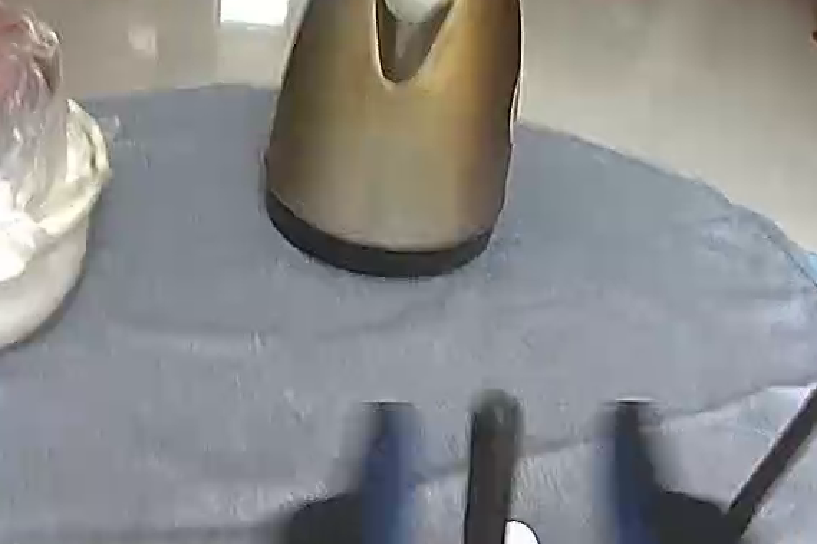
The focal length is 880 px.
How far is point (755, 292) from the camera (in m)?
0.60
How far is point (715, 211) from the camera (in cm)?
68.3
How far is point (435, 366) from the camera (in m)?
0.47
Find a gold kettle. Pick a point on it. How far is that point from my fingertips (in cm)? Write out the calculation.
Where the fingertips would meet: at (494, 433), depth ~ 13.1 cm
Gold kettle: at (384, 172), depth ~ 49.3 cm
Forward = object depth - fingertip depth = 49.3 - 13.1 = 36.2 cm
Right of the fingertips ~ -6.3 cm
Down from the fingertips ~ -5.2 cm
Distance = sqrt(forward**2 + right**2 + down**2) = sqrt(36.2**2 + (-6.3)**2 + (-5.2)**2) = 37.1 cm
